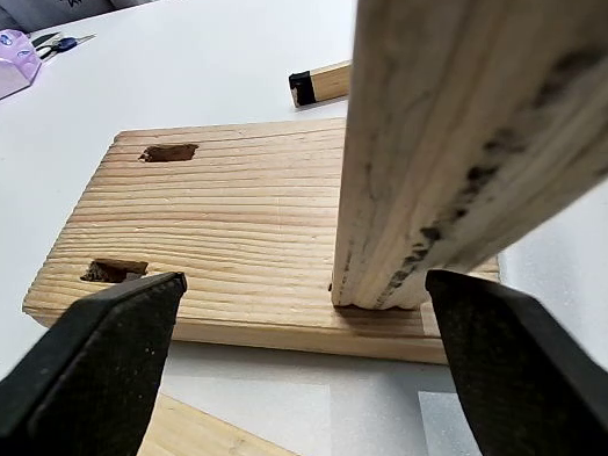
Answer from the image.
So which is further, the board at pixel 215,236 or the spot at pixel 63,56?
the spot at pixel 63,56
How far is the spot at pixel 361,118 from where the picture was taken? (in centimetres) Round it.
6cm
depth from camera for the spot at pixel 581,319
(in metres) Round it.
0.16m
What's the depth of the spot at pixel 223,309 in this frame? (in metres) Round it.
0.15m
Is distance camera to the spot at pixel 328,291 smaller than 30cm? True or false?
true
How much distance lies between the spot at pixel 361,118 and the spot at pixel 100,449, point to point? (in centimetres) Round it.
7cm
